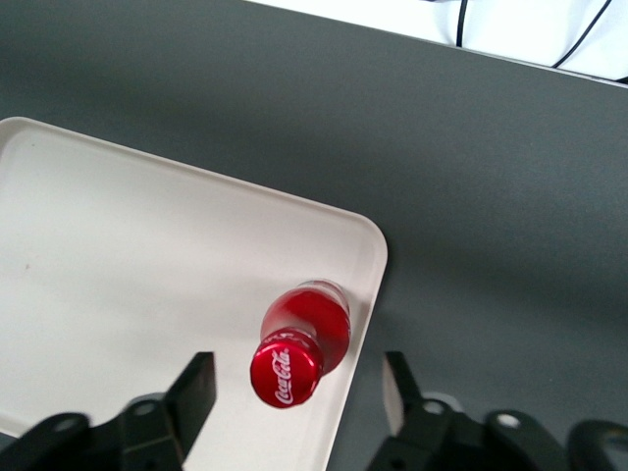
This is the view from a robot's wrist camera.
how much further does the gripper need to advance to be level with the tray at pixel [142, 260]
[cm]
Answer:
That'd be 18.3 centimeters.
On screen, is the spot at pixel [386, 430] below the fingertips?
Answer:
Yes.
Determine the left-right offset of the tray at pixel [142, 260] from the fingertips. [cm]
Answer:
Looks like 14.8 centimeters to the left.
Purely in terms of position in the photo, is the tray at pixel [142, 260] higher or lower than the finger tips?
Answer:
The tray at pixel [142, 260] is higher in the photo.
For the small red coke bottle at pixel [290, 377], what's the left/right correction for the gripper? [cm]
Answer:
That's 0.1 centimeters to the left.
